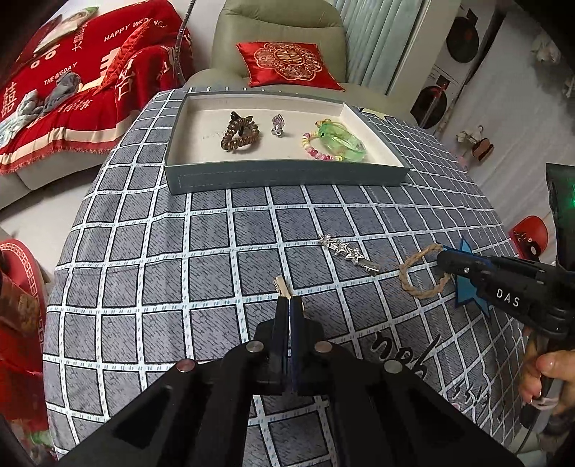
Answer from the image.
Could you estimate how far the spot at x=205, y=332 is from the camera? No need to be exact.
Approx. 5 inches.
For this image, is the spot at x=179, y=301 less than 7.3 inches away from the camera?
Yes.
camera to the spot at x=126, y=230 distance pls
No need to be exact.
Approx. 6 inches.
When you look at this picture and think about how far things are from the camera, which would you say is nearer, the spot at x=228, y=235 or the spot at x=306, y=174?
The spot at x=228, y=235.
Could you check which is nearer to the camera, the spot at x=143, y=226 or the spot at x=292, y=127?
The spot at x=143, y=226.
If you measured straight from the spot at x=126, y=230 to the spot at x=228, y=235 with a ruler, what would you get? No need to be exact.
Approx. 4 inches.
